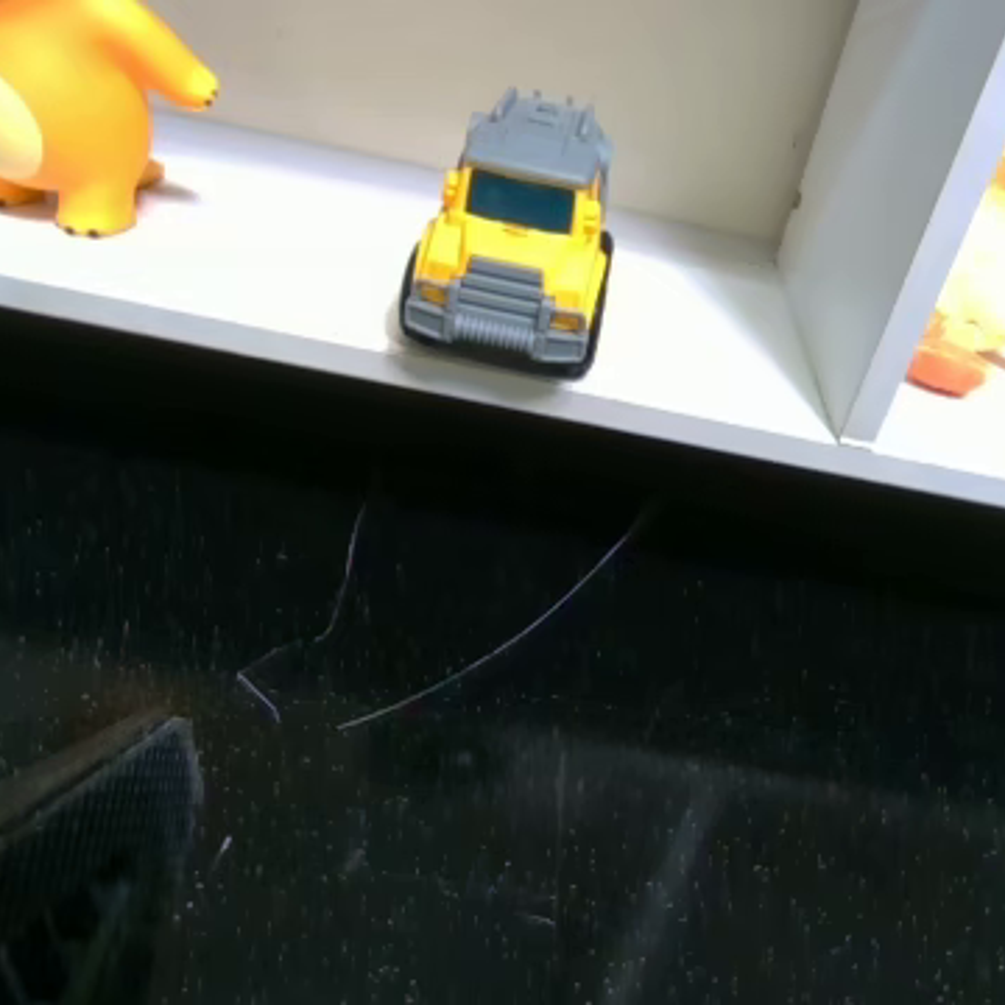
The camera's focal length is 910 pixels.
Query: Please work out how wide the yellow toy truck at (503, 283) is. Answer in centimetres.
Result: It's about 5.1 cm across.
